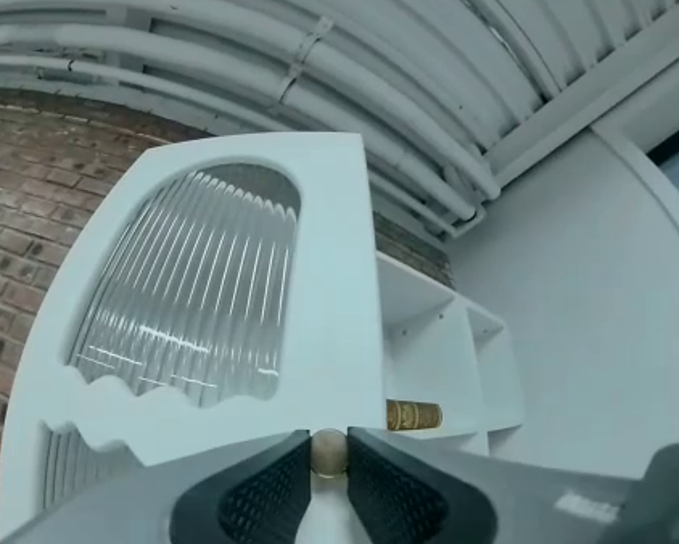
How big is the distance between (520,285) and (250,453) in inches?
50.69

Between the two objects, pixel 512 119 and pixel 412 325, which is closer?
pixel 412 325

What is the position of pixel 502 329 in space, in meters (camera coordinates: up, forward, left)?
(-0.175, 0.708, -0.544)

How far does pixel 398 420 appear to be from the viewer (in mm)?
305

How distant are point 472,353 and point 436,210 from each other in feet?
2.895

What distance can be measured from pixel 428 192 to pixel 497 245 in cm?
50.5

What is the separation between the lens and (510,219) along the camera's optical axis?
115.9 cm

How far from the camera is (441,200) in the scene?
107.1 cm

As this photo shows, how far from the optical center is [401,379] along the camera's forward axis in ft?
2.097

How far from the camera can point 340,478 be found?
0.091 meters

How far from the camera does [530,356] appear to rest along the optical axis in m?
0.847

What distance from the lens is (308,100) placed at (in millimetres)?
758

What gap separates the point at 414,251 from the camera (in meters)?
1.239

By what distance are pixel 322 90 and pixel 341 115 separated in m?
0.147

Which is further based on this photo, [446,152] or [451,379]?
[446,152]

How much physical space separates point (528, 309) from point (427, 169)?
2.485 feet

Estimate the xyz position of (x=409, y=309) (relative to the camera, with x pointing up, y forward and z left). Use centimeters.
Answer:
(-10.0, 64.0, -19.0)

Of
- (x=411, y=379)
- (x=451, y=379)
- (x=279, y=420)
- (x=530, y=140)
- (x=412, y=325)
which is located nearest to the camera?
(x=279, y=420)

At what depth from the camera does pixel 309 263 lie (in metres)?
0.156

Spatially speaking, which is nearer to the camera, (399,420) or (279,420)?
(279,420)

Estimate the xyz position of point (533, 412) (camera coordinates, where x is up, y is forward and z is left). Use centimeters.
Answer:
(-54.1, 73.3, -79.7)

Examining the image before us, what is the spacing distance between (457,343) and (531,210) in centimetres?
99.9

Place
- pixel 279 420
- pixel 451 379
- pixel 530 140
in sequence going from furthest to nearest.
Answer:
pixel 530 140, pixel 451 379, pixel 279 420
